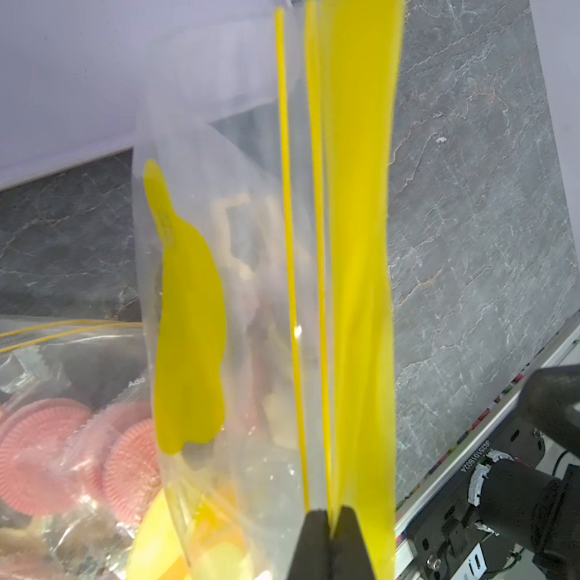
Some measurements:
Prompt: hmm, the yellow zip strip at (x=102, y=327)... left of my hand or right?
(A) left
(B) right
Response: (A) left

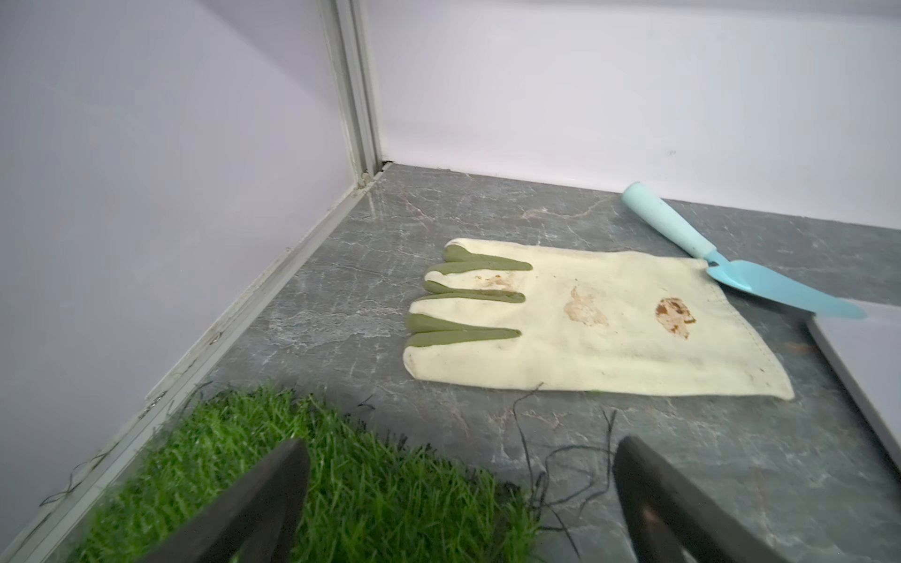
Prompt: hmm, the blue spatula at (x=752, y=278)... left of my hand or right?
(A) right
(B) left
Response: (A) right

